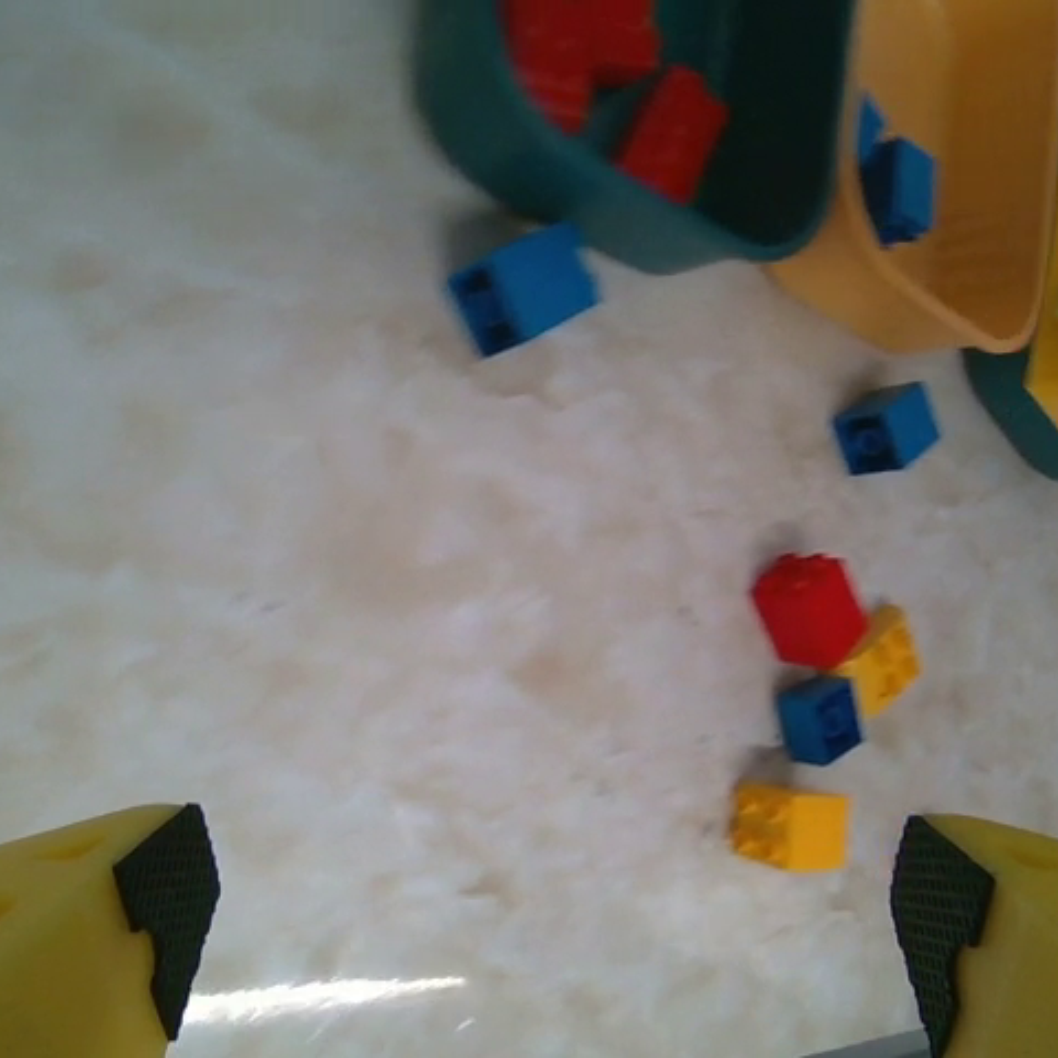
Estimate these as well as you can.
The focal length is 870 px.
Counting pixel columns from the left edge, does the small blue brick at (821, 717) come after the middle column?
yes
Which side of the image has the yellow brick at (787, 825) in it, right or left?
right
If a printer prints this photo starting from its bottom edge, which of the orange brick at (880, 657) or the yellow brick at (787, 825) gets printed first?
the yellow brick
